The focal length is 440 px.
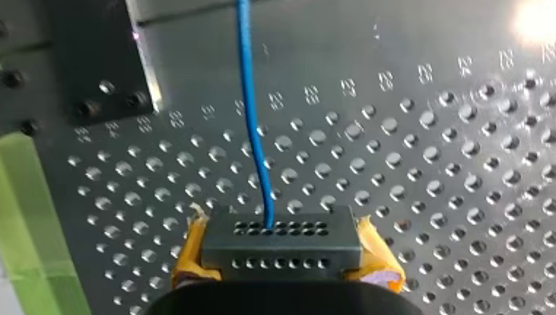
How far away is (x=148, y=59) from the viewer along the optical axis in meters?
0.249

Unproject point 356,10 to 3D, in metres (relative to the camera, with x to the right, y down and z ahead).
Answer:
(0.040, -0.075, 0.230)

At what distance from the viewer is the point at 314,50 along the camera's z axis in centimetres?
23.7

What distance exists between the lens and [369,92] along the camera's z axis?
0.240m

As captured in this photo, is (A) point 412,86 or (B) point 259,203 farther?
(B) point 259,203

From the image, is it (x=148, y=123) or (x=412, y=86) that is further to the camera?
(x=148, y=123)

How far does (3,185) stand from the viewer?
0.282 meters

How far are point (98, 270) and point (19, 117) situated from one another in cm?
10.9

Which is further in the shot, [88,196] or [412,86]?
[88,196]

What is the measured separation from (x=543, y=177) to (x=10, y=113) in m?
0.310

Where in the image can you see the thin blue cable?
[251,108]

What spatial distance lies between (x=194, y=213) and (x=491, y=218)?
0.173 metres

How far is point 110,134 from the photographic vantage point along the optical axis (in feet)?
0.866

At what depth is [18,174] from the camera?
27.8 centimetres

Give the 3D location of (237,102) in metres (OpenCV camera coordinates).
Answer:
(-0.023, -0.031, 0.250)

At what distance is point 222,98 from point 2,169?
6.00 inches

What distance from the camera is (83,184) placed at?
275mm

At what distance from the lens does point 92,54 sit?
24.9 cm
